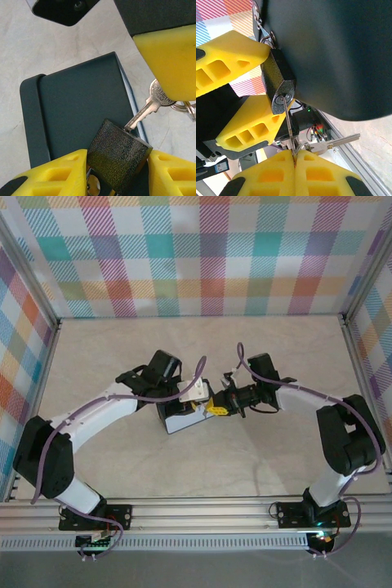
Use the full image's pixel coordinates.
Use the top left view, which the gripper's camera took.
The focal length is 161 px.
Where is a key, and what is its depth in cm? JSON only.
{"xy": [143, 114], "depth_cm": 8.9}
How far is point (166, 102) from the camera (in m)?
0.09
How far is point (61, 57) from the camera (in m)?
0.27
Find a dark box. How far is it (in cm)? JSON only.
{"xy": [79, 106], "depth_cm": 11.2}
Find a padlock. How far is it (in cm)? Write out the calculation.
Location: (118, 157)
Edge pixels: (91, 143), (139, 172)
Apparent span = √((139 - 91)² + (172 - 143)²) = 56 px
Actual span ≈ 3.1 cm
Depth = focal length · actual span / apparent span = 161 · 3.1 / 56 = 8.9 cm
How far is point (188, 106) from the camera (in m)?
0.09
